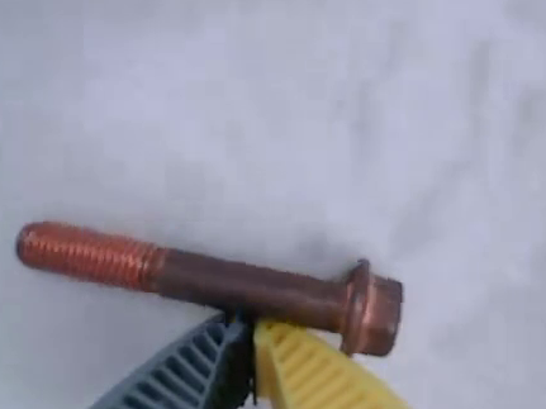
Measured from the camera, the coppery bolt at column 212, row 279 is 11.4cm away.
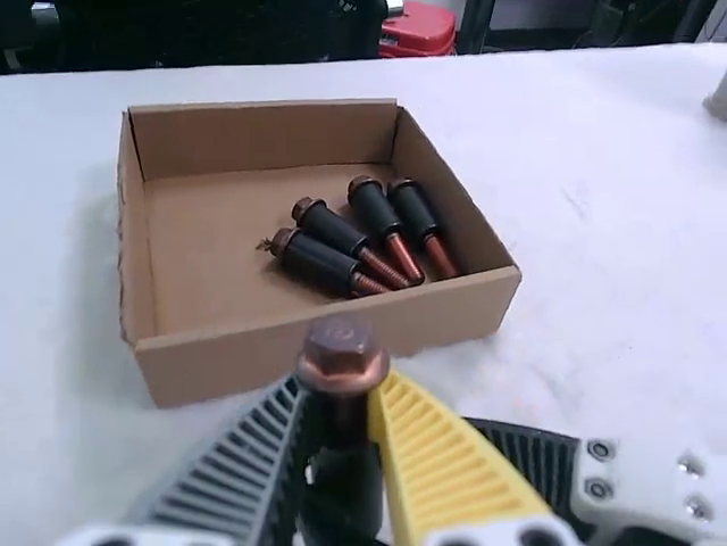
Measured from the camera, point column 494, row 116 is 42.7cm away.
